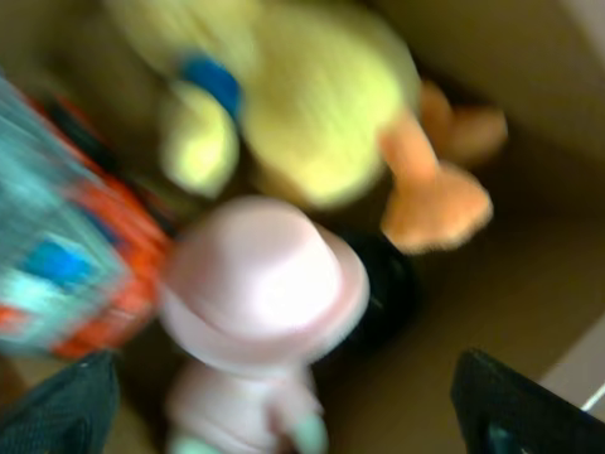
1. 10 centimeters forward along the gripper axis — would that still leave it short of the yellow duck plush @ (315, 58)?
No.
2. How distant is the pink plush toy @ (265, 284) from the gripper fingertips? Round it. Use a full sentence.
The separation between the fingertips and the pink plush toy @ (265, 284) measures 3 centimeters.
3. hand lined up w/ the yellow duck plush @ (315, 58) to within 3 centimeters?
No.
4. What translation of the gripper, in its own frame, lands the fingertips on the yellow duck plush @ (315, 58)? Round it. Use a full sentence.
It's 1 centimeter to the right, 6 centimeters up and 7 centimeters forward.
